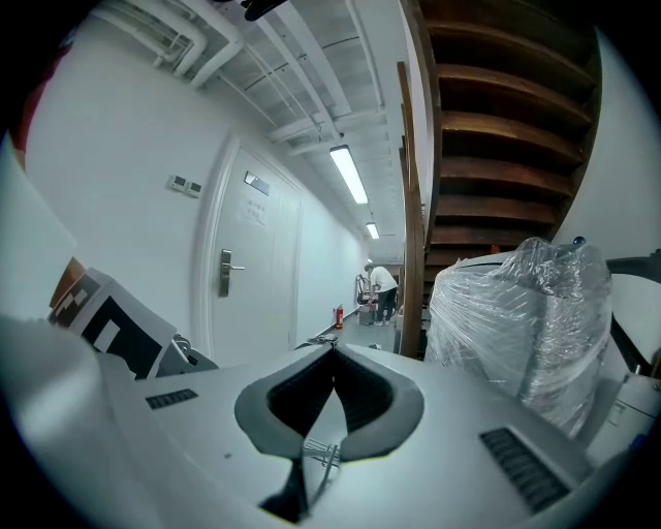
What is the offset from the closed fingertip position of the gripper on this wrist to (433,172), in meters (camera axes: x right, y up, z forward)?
(0.679, 0.678, 0.742)

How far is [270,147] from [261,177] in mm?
427

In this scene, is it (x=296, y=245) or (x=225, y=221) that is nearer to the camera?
(x=225, y=221)

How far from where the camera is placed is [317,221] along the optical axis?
2.496 meters

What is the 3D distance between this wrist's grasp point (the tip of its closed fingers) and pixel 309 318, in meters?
2.380

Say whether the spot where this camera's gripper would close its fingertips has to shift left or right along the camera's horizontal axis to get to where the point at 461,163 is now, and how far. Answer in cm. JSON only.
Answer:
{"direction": "right", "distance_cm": 89.9}

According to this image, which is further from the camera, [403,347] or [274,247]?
[274,247]

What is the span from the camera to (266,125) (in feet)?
4.451

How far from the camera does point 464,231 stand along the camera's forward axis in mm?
1171

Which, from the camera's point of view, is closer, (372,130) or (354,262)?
(372,130)

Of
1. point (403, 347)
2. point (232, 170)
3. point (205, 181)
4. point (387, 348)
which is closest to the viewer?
point (205, 181)

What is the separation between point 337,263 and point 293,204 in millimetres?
1639

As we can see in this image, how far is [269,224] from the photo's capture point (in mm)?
1577

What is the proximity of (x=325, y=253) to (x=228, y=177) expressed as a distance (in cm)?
193.6

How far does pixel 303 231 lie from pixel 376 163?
5.158ft

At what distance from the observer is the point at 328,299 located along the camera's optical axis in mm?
2927

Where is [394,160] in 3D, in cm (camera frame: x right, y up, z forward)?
(91.1, 156.1, 198.6)

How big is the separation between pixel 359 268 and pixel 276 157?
149.34 inches

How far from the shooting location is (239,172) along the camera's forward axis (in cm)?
118.0

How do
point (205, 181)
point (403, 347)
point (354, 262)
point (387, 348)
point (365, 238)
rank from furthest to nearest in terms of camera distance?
point (365, 238)
point (354, 262)
point (387, 348)
point (403, 347)
point (205, 181)

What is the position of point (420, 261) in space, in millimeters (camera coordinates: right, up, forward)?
(827, 31, 1354)

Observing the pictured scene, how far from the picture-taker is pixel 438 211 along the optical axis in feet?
3.492

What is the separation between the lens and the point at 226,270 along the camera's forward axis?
115.2 centimetres

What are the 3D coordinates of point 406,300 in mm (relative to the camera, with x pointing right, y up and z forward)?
(695, -332, 1379)

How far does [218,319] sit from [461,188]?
7.137 ft

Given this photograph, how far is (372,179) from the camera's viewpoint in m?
2.542

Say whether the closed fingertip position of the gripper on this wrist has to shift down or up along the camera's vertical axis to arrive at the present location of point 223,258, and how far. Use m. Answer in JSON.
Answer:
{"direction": "up", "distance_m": 0.105}
